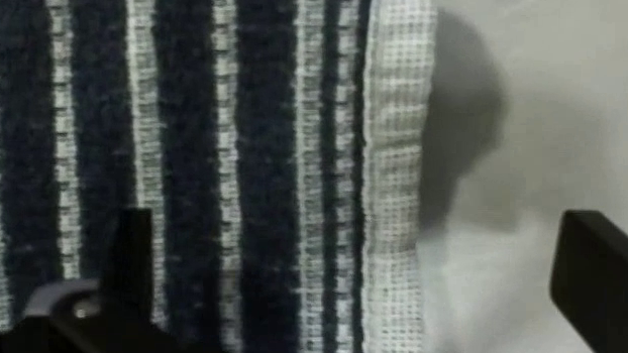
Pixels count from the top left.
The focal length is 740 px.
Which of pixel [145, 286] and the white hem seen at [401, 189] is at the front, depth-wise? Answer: pixel [145, 286]
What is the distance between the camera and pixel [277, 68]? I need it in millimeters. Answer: 168
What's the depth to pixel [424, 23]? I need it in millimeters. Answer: 165
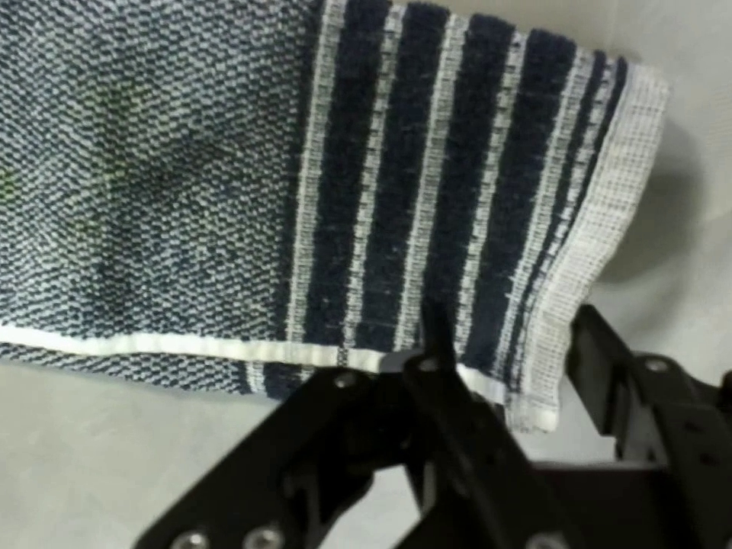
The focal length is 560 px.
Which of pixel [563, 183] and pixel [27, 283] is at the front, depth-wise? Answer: pixel [563, 183]
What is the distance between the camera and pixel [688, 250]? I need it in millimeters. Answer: 202
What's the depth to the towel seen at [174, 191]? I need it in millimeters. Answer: 197
